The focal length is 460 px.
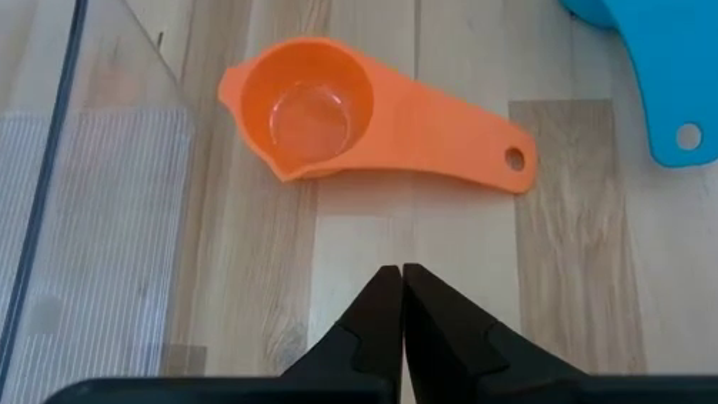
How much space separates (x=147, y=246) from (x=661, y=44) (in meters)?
0.232

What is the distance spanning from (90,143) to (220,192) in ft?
0.253

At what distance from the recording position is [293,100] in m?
0.214

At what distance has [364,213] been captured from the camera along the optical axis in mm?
205

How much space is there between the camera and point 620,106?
0.205m

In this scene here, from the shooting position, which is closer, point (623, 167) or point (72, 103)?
point (623, 167)

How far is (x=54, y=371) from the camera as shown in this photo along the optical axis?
199 millimetres

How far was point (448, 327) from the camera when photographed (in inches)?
2.86

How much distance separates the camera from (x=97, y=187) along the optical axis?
0.224 meters

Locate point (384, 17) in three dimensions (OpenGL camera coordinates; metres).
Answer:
(0.013, 0.093, -0.234)

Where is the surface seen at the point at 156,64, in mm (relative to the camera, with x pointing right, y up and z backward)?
(-106, 72, -242)

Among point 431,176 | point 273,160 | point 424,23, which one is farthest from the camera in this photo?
point 424,23

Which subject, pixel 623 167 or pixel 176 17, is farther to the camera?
pixel 176 17

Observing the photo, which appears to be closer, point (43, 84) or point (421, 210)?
point (421, 210)

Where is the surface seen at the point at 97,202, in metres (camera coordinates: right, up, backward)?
(-0.126, 0.000, -0.221)

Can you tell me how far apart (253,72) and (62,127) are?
0.387 ft

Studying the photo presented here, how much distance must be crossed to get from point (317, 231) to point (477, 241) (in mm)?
69

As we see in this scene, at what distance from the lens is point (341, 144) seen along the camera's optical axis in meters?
0.212

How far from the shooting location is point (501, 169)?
0.631 ft

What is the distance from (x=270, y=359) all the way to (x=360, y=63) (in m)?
0.128

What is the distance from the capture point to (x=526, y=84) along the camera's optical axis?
8.42 inches

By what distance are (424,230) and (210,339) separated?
0.102 metres

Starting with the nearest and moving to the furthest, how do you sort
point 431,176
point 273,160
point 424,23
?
point 273,160, point 431,176, point 424,23
